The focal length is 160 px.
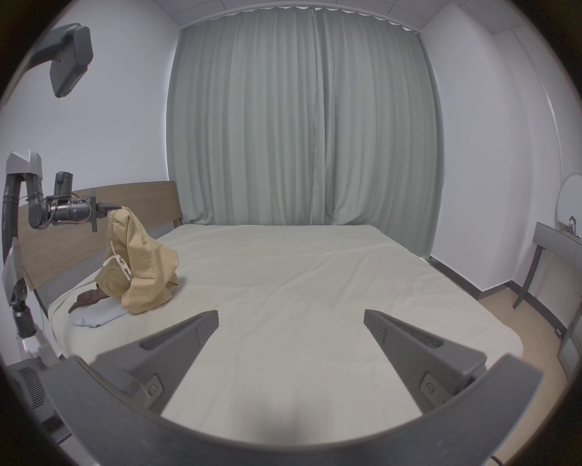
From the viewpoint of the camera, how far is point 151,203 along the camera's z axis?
42.08 inches

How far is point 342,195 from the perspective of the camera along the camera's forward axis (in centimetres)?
136.2

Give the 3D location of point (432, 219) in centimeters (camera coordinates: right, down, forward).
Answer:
(149.8, -15.1, 130.5)

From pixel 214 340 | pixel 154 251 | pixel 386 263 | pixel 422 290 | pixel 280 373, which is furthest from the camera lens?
pixel 386 263

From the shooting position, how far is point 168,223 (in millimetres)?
1336

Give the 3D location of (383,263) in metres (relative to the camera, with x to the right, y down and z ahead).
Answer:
(0.472, 0.153, 0.724)

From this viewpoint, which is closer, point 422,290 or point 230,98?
point 422,290

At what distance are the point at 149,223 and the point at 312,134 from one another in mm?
1593

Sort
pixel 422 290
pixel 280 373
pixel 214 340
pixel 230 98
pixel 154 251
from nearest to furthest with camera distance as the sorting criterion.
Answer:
pixel 280 373
pixel 214 340
pixel 154 251
pixel 422 290
pixel 230 98

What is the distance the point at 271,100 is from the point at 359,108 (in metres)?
0.786

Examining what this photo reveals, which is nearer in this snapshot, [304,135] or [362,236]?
[362,236]

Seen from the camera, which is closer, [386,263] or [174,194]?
[386,263]

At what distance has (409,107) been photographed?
1.016 metres

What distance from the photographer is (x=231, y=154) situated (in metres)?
1.279

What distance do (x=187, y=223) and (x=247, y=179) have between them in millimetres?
778

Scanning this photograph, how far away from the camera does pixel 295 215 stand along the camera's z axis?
1.492 m

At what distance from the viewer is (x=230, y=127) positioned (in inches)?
47.02

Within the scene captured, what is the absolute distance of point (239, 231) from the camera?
1269 mm

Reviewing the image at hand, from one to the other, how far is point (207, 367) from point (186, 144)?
67.94 inches

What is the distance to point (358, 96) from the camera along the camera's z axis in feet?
3.446

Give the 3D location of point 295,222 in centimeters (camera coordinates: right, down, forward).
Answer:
(4.2, -10.8, 151.6)

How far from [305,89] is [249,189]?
3.476 ft

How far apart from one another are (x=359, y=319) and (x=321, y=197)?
1.119 m
